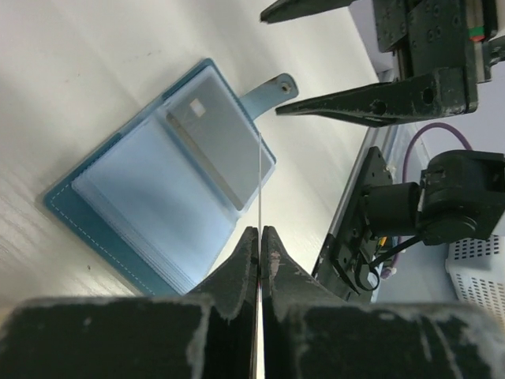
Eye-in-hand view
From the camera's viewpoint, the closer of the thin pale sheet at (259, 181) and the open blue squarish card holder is the open blue squarish card holder.
